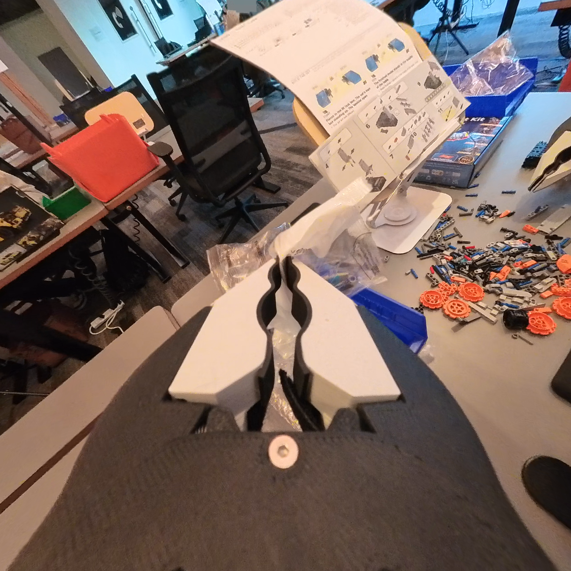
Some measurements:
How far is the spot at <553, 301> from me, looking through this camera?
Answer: In this image, the depth of the spot at <553, 301> is roughly 39.6 centimeters.
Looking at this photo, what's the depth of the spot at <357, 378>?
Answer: Measured from the camera, the spot at <357, 378> is 6.8 centimeters away.
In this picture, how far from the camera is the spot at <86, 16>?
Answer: The estimated depth of the spot at <86, 16> from the camera is 480.9 centimeters.
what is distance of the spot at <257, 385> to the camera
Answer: In camera coordinates, the spot at <257, 385> has a depth of 7.0 centimeters.
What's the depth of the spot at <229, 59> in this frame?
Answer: The spot at <229, 59> is at a depth of 102.9 centimeters.
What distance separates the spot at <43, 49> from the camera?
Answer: From the viewpoint of this photo, the spot at <43, 49> is 464.6 centimeters away.
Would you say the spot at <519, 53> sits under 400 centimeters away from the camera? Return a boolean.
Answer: true
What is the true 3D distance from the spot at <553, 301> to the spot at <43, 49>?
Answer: Straight-line distance, the spot at <553, 301> to the spot at <43, 49>: 810.0 centimeters.
